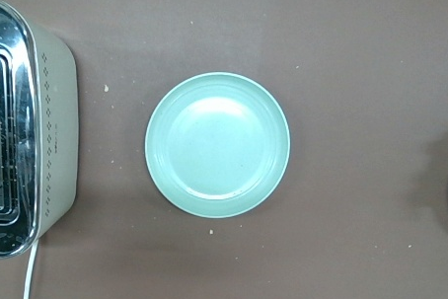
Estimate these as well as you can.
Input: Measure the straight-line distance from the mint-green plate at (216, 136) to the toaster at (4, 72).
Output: Approximately 285mm
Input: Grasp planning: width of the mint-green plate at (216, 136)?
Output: Approximately 197mm
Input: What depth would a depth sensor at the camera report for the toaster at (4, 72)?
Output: Approximately 341mm
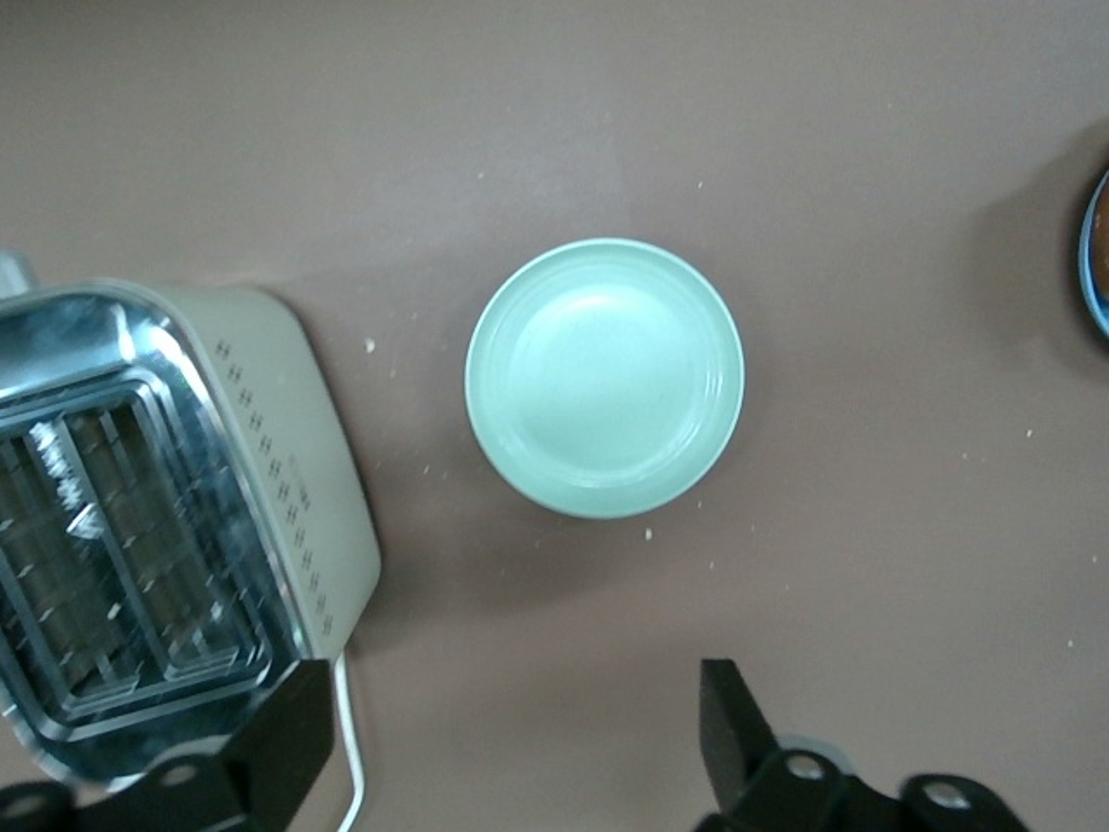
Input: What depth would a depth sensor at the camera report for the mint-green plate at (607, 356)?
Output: Approximately 491mm
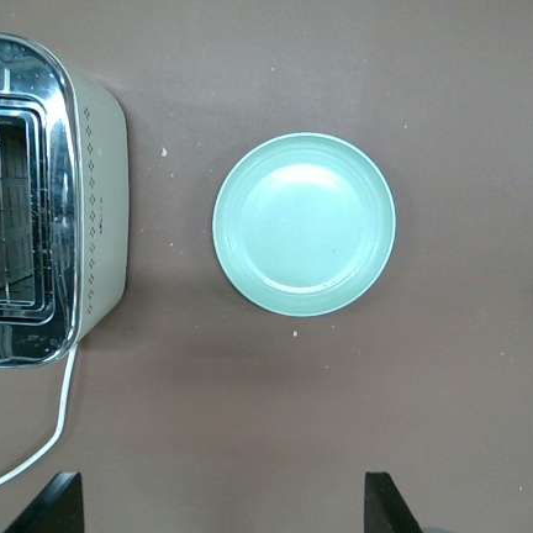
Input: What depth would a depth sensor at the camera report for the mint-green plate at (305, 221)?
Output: Approximately 533mm
